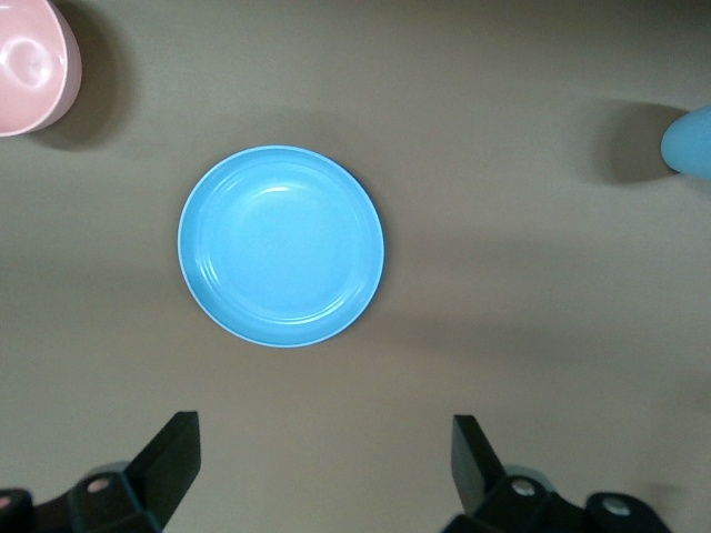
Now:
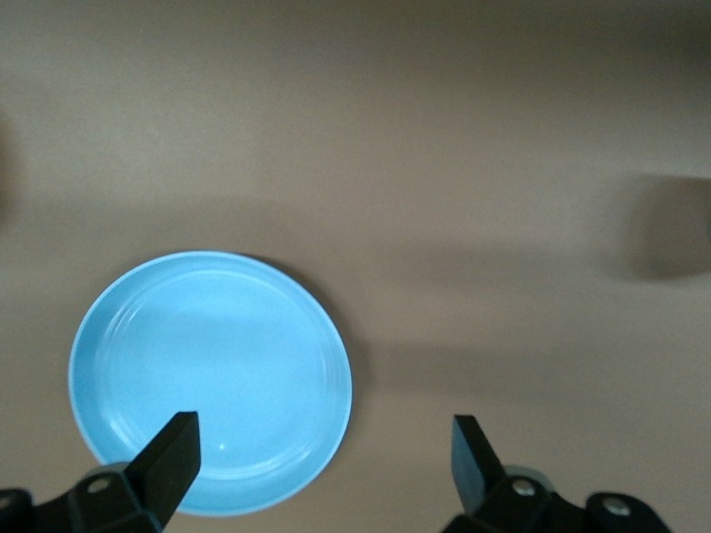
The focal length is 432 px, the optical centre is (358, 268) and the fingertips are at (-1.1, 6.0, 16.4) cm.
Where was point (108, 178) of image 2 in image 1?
[206, 90]
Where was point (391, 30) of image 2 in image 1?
out of view
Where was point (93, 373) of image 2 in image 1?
[195, 233]
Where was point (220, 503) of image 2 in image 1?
[275, 340]
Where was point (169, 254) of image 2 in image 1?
[254, 147]
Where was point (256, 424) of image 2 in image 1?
[307, 283]
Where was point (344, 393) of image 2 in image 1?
[377, 259]
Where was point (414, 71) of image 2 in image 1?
[439, 13]
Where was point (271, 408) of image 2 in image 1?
[320, 271]
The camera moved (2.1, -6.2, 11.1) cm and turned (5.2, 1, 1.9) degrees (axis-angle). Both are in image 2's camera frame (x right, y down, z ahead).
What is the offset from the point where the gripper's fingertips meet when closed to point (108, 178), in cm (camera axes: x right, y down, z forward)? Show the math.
Same point in image 1: (206, 90)
Lens distortion: small
Corrected for the turn = (206, 90) rotated by (-5.2, -1, -1.9) degrees = (197, 138)
Disparity in x = 197 − 108 = 89 px
Pixels from centre = 197 − 358 = -161 px
Depth = (focal length × move right − pixels from centre × move ahead) ÷ disparity = (432 × 2.1 − (-161) × 11.1) ÷ 89 = (907.2 − (-1787.1)) ÷ 89 = 2694.3 ÷ 89 = 30.3 cm
Right of the camera ≈ -17.8 cm
Down from the camera ≈ -6.4 cm
From the fingertips = (right, down, depth) − fingertips = (-17.8, -6.4, 30.3) − (-1.1, 6.0, 16.4) = (-16.7, -12.4, 13.9) cm
Would closing now pinch that exact spot? no
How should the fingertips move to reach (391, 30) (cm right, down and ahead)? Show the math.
Same point in image 1: out of view, so can't triangulate
Estimated depth ≈ 29.0 cm
Right of the camera ≈ 2.3 cm
Down from the camera ≈ -16.2 cm
From the fingertips = (right, down, depth) − fingertips = (2.3, -16.2, 29.0) − (-1.1, 6.0, 16.4) = (3.4, -22.2, 12.6) cm
Would closing now pinch that exact spot? no
